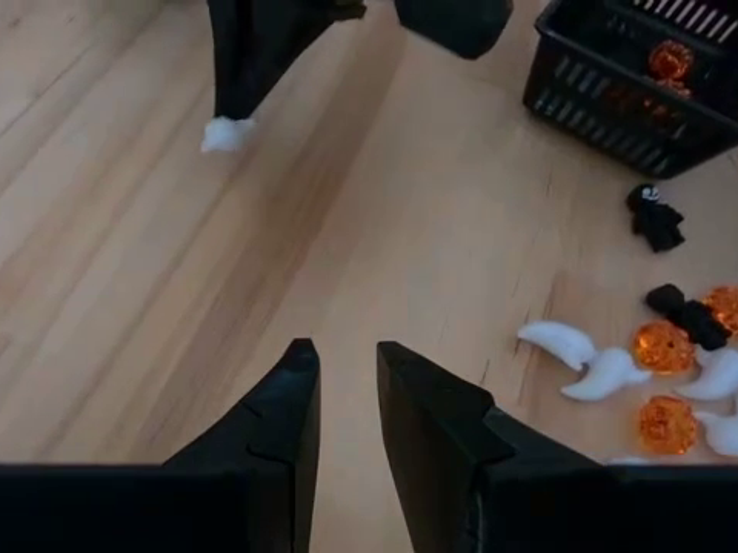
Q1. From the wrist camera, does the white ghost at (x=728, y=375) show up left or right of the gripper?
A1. right

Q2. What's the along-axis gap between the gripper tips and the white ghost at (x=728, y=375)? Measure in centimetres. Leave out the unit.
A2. 8.7

